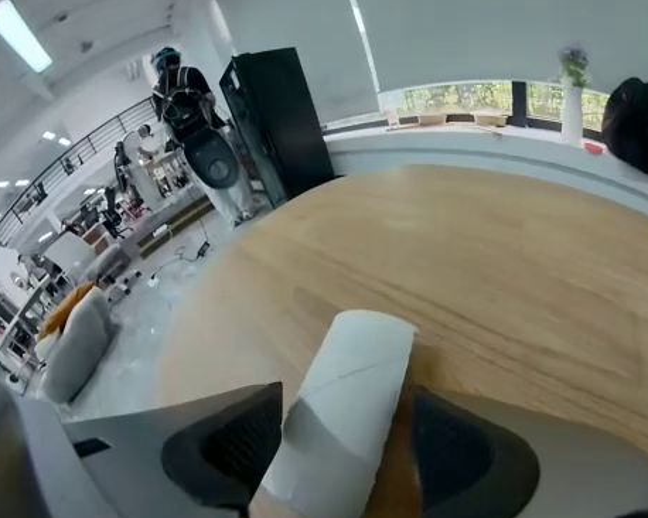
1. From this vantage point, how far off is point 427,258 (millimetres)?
Roughly 169 mm.
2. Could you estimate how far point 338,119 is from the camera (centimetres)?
Roughly 160.8 cm from the viewpoint.
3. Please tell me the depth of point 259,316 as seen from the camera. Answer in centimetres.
The camera is 18.2 cm from point 259,316.
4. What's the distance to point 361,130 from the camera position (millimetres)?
Around 1482 mm.
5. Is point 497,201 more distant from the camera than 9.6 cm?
Yes.
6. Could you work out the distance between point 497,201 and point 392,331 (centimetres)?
Straight line: 21.7 cm.
